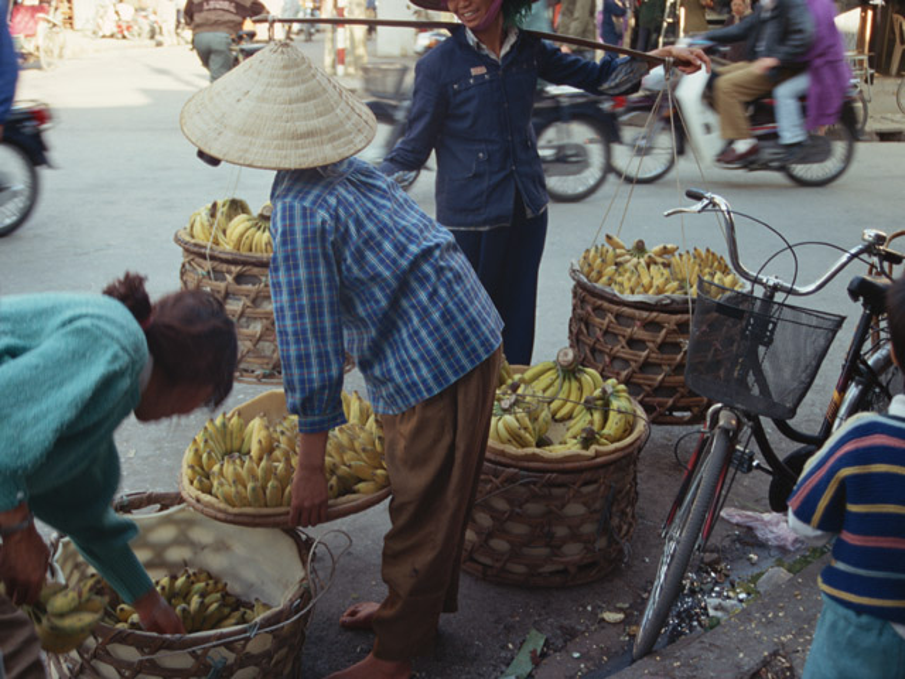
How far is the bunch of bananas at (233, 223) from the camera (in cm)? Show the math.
Opposite edges: (183, 228), (271, 243)
Real span ≈ 41.2 cm
Span in pixels = √((271 − 183)² + (243 − 228)²) = 89 px
Focal length ≈ 900 px
Distance = focal length × real span / span in pixels = 900 × 41.2 / 89 = 416.6 cm
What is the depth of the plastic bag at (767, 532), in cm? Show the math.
Opposite edges: (721, 518), (798, 537)
Real span ≈ 31.4 cm
Span in pixels = √((798 − 721)² + (537 − 518)²) = 79 px
Distance = focal length × real span / span in pixels = 900 × 31.4 / 79 = 357.7 cm
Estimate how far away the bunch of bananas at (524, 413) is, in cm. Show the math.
Opposite edges: (518, 378), (518, 447)
Real span ≈ 23.8 cm
Span in pixels = 447 − 378 = 69 px
Distance = focal length × real span / span in pixels = 900 × 23.8 / 69 = 310.4 cm
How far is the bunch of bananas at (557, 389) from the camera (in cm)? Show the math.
Opposite edges: (529, 367), (572, 417)
Real span ≈ 24.6 cm
Span in pixels = √((572 − 529)² + (417 − 367)²) = 66 px
Distance = focal length × real span / span in pixels = 900 × 24.6 / 66 = 335.5 cm
